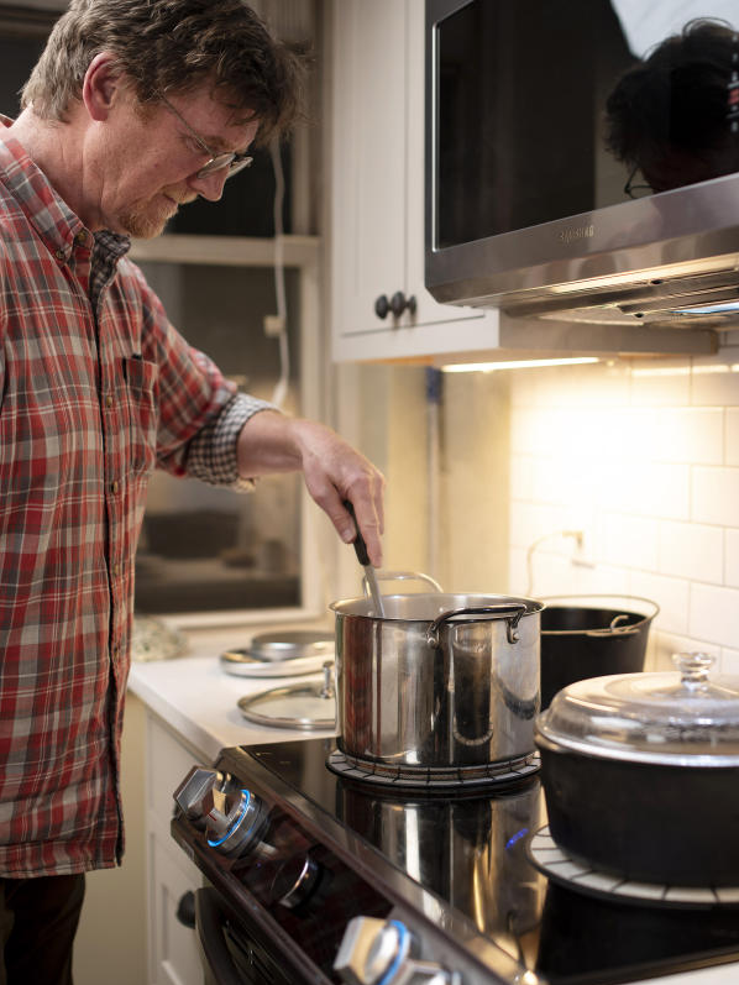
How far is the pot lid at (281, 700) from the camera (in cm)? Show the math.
Edges: (237, 700), (336, 700)
Actual size ≈ 15.5 cm
Apparent size = 336 - 237 = 99 px
Focal length ≈ 1170 px
Distance from the camera = focal length · actual size / apparent size = 1170 · 15.5 / 99 = 183.2 cm
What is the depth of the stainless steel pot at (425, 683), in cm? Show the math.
Edges: (336, 682), (539, 682)
Actual size ≈ 23.5 cm
Apparent size = 539 - 336 = 203 px
Distance from the camera = focal length · actual size / apparent size = 1170 · 23.5 / 203 = 135.4 cm
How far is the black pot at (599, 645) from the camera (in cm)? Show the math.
Edges: (540, 613), (657, 613)
Actual size ≈ 17.0 cm
Apparent size = 657 - 540 = 117 px
Distance from the camera = focal length · actual size / apparent size = 1170 · 17.0 / 117 = 170.0 cm
